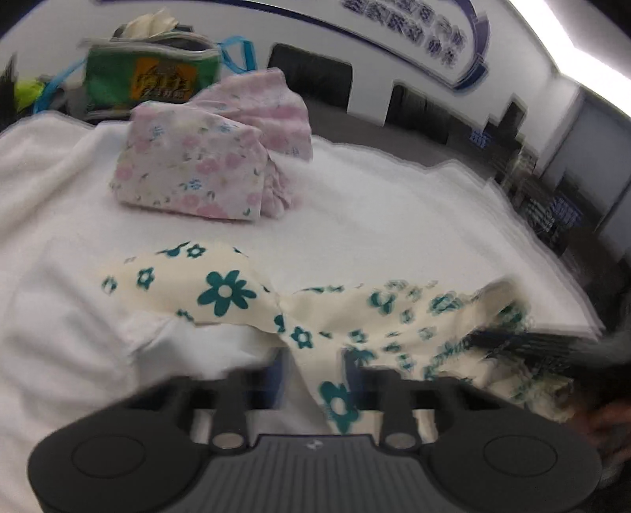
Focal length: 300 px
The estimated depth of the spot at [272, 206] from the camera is 27.4 centimetres.
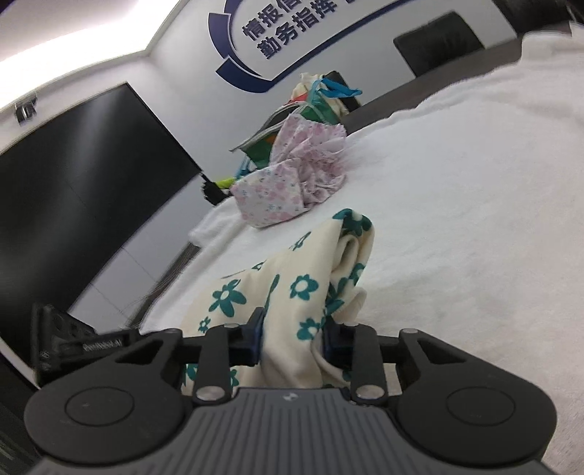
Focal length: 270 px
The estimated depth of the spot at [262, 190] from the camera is 44.1 centimetres.
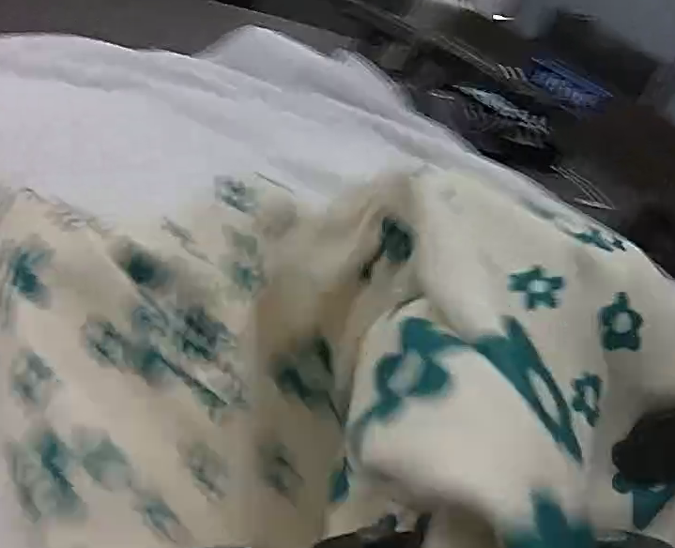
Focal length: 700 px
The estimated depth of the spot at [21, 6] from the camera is 63.7 centimetres.
